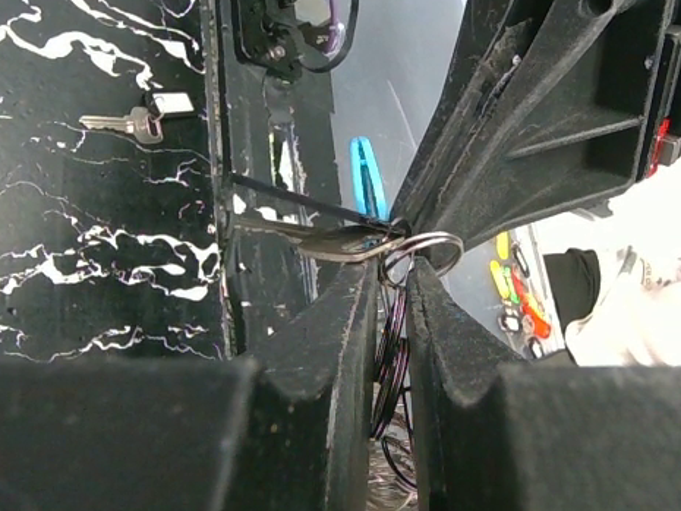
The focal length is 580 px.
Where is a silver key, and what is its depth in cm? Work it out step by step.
Location: (139, 123)
Endpoints: (82, 125), (160, 125)
Size in pixels = 160 - 82 = 78 px
Physical size ~ 4.8 cm
Depth = focal length * physical size / size in pixels = 580 * 4.8 / 78 = 35.7 cm
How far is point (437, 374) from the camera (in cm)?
7.3
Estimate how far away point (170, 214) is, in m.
0.365
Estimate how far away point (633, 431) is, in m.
0.031
